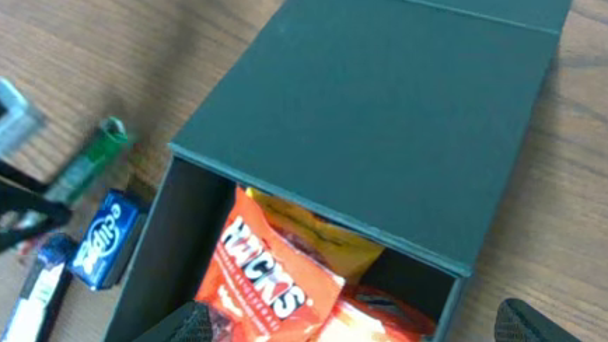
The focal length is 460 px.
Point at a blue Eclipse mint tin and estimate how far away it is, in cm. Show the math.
Position in the image: (101, 260)
Edge pixels: (87, 284), (132, 199)
Size in the image = √((132 - 87)² + (284 - 199)²) = 96 px
Actual size ≈ 7.9 cm
Distance from the camera = focal length × actual size / size in the image = 460 × 7.9 / 96 = 37.9 cm
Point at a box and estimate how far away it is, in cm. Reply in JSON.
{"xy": [362, 117], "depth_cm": 28.6}
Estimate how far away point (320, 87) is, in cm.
30.4
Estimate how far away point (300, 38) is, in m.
0.331
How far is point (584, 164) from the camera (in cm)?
29.1
